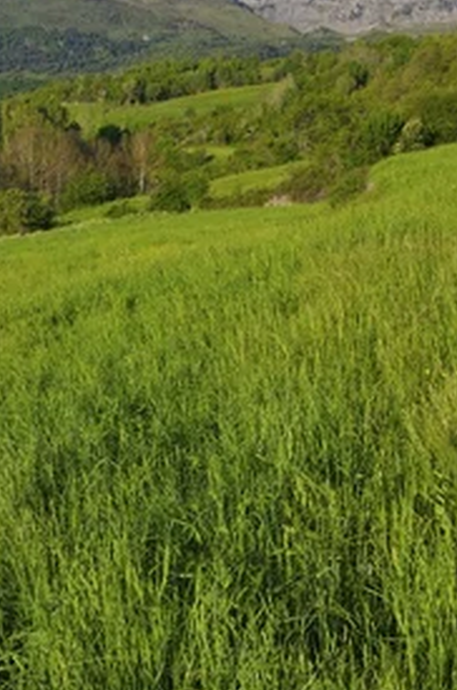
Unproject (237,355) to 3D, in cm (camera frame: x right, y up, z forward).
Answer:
(6, -6, 559)

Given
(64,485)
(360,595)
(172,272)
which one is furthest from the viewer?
(172,272)

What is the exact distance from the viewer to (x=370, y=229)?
12.5 meters

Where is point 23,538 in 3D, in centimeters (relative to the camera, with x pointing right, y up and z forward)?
(-73, -69, 310)

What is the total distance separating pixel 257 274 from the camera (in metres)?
10.5

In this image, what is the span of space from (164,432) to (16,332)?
519 cm

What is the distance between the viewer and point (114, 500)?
3441mm

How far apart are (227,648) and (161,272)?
37.3 ft

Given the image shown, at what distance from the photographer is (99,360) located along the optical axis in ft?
21.3

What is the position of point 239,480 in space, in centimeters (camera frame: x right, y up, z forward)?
(4, -53, 338)

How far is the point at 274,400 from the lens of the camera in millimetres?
4137

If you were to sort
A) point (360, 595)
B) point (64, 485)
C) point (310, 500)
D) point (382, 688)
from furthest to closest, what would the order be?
point (64, 485), point (310, 500), point (360, 595), point (382, 688)

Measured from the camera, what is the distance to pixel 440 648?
196 centimetres

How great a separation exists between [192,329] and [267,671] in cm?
522

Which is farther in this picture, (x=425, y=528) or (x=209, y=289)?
(x=209, y=289)

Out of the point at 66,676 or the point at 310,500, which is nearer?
the point at 66,676

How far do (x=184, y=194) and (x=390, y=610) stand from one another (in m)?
71.0

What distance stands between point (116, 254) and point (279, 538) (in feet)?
64.9

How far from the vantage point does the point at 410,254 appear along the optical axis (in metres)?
8.34

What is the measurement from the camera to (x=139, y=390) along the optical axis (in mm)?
5338

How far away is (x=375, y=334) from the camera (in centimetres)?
533

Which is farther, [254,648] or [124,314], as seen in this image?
[124,314]

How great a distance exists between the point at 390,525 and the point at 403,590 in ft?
1.74
